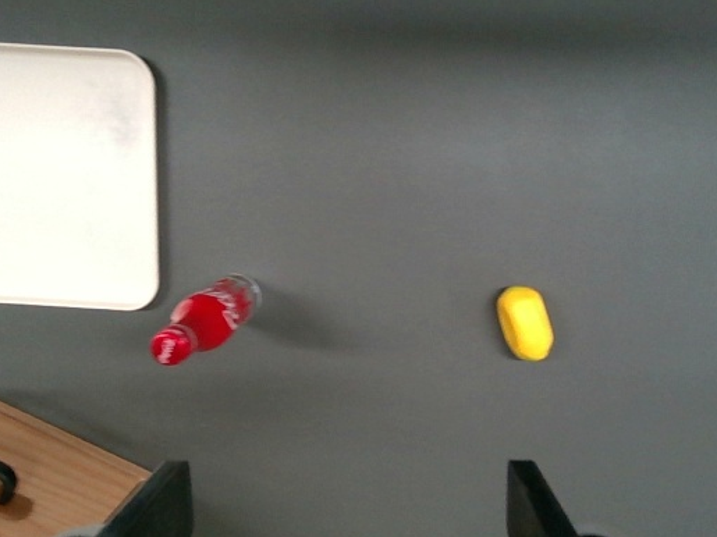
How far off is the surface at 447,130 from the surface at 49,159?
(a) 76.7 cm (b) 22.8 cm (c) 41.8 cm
c
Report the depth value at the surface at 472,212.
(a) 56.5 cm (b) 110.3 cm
a
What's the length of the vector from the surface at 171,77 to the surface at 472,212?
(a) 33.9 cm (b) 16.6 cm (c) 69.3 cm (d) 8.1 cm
a
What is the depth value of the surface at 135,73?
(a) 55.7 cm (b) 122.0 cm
a
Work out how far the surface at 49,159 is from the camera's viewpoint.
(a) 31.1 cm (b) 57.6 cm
b
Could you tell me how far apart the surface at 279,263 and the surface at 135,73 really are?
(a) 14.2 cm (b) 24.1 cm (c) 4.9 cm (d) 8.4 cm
b
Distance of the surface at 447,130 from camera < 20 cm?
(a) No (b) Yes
a
